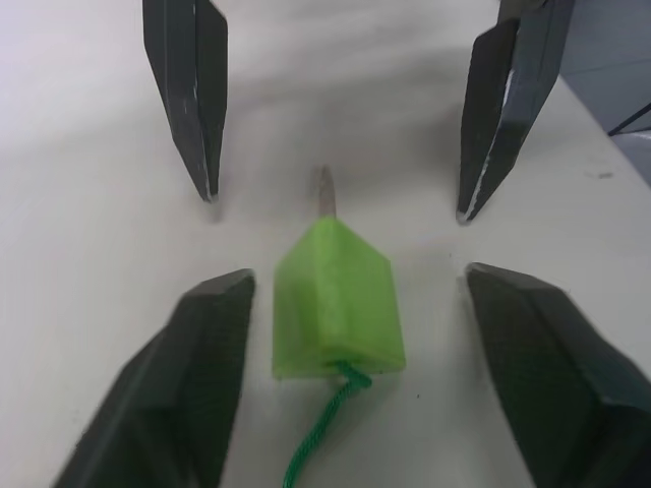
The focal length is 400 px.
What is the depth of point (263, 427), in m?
0.088
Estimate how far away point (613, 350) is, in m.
0.062
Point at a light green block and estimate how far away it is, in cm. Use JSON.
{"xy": [336, 307], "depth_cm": 7.7}
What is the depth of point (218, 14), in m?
0.106
